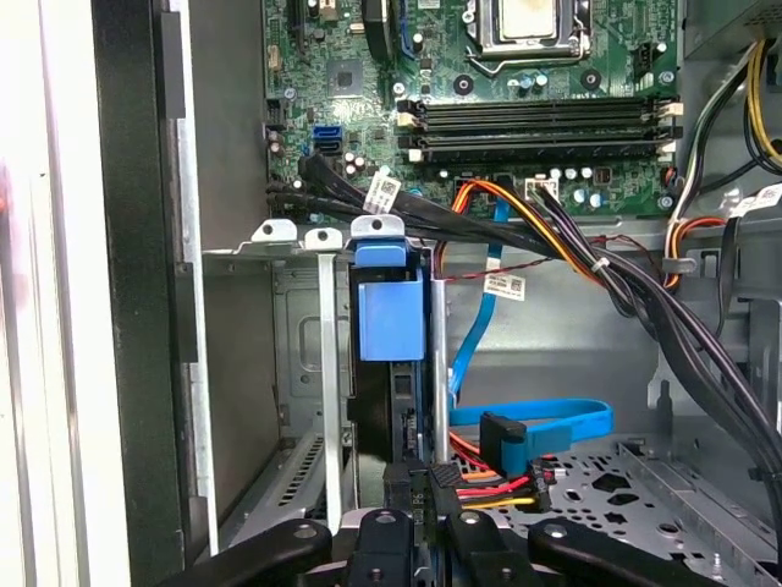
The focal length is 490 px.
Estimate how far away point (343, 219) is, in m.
0.248
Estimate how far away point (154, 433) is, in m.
0.150
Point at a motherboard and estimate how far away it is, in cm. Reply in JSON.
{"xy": [435, 94], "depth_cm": 29.2}
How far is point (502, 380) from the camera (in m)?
0.321
